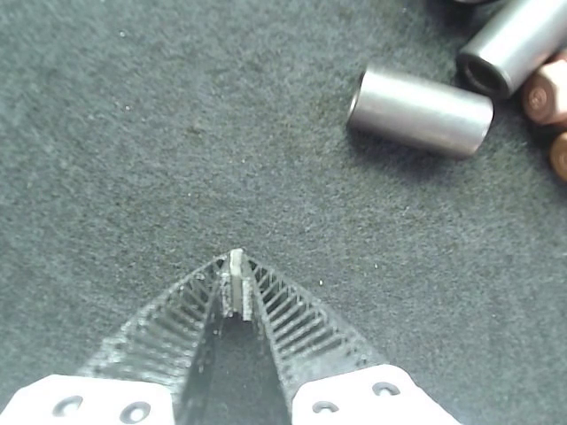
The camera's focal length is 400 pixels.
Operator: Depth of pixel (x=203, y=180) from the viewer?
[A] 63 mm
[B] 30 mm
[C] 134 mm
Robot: [C] 134 mm
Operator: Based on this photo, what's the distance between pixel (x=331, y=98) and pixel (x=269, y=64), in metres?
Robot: 0.023 m
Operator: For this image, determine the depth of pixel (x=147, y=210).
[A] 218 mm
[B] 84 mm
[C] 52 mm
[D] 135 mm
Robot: [D] 135 mm
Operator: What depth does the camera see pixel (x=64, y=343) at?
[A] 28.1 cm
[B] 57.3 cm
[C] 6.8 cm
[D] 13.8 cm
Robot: [D] 13.8 cm
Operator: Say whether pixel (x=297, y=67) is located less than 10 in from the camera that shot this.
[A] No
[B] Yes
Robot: [B] Yes
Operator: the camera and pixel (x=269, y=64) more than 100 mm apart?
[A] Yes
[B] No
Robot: [A] Yes
